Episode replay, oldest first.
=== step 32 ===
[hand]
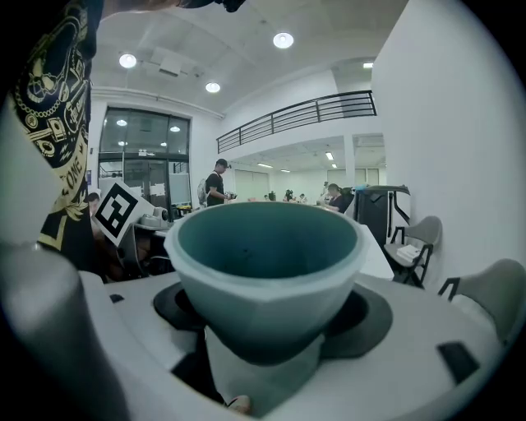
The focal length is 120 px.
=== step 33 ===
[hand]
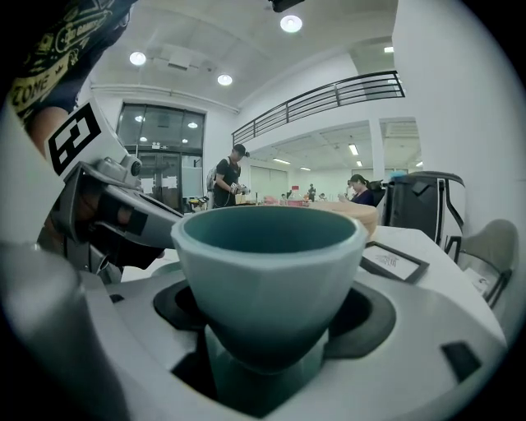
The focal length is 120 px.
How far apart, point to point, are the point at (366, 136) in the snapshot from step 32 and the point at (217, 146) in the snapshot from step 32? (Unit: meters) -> Roughly 5.91 metres in a straight line.
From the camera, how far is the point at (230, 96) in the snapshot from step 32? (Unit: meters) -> The camera is 3.98 metres from the point at (230, 96) in the snapshot from step 32.
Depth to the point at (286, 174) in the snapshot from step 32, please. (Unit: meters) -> 7.41 metres.
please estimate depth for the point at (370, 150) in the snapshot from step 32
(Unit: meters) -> Estimated at 3.19 metres.
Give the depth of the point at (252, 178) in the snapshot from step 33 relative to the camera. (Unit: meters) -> Its depth is about 6.26 metres.
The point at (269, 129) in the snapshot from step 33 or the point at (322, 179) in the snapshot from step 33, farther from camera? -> The more distant is the point at (322, 179) in the snapshot from step 33.
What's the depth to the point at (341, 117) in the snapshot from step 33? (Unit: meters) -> It's roughly 2.11 metres from the lens.
